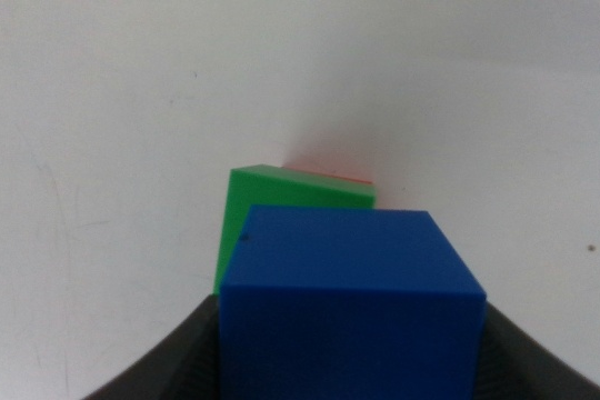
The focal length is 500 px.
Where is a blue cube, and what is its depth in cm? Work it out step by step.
Pixel: (353, 296)
Edges: (220, 302), (485, 302)
Size in the image = 485 − 220 = 265 px
Physical size ≈ 5.4 cm
Depth = focal length × physical size ÷ size in the image = 500 × 5.4 ÷ 265 = 10.2 cm
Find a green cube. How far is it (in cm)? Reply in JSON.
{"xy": [267, 185], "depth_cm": 19.7}
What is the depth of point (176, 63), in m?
0.267
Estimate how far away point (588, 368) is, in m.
0.254
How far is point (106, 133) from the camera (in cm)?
27.4
